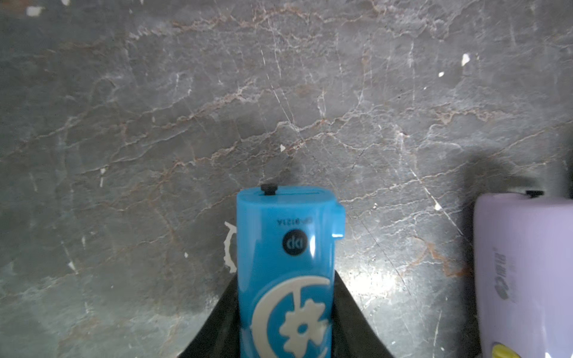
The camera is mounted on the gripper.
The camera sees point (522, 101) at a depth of 11.4 cm.
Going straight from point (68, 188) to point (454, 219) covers 20.1 cm.
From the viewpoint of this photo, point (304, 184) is 10.5 cm away.
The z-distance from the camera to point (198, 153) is 10.0 cm.
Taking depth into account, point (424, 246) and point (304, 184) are 7.6 cm apart.
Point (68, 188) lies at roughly 9.6 cm from the camera.
